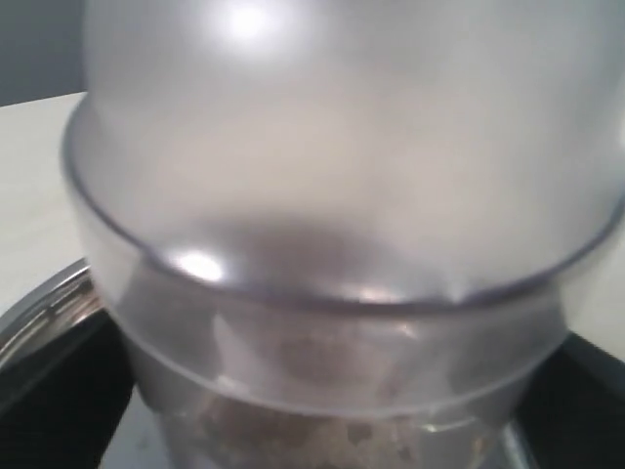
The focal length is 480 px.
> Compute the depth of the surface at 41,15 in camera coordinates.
The surface at 41,15 sits about 66.5 centimetres away.
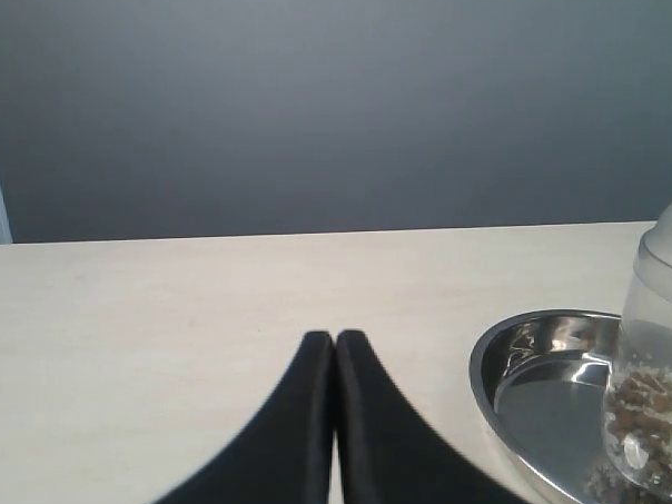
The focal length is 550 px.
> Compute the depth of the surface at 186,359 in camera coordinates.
The surface at 186,359 sits about 47.7 centimetres away.
